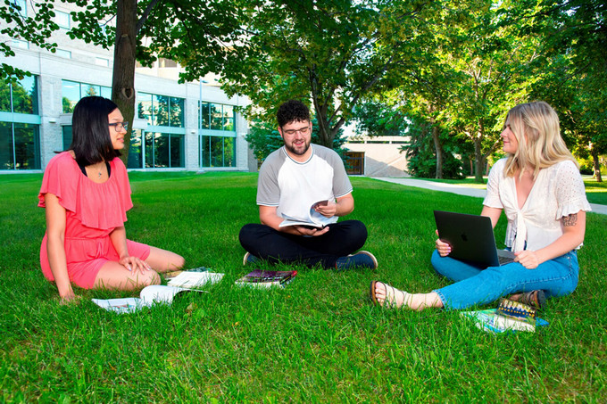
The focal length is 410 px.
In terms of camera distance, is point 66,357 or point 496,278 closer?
point 66,357

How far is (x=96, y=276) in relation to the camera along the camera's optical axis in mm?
3238

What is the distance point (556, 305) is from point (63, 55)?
38773mm

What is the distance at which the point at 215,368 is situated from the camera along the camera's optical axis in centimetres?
208

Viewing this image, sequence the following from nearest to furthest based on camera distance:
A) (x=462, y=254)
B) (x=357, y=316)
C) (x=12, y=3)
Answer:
(x=357, y=316) → (x=462, y=254) → (x=12, y=3)

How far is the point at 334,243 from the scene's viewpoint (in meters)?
4.07

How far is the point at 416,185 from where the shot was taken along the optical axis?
2053 cm

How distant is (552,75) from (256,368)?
1326 cm

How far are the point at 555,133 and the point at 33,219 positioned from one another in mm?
8189

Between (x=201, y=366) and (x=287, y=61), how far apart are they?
27.9 ft

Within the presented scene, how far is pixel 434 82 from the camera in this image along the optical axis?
35.8 ft

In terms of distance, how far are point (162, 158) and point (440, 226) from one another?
102 ft

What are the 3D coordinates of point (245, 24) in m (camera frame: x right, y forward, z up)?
(-1.45, 10.08, 4.40)

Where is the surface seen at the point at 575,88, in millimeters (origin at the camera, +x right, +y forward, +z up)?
(8058, 12062, 3361)

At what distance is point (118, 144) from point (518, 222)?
127 inches

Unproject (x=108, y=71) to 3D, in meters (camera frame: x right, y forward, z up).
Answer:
(-13.51, 28.19, 9.03)

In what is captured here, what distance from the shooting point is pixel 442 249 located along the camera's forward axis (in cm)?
341

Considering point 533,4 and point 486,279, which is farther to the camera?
point 533,4

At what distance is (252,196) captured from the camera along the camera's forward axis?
37.8ft

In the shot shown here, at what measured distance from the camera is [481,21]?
10180 millimetres

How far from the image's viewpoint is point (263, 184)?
4.05m

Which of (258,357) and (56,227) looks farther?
(56,227)

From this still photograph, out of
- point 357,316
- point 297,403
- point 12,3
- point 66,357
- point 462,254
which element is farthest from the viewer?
point 12,3
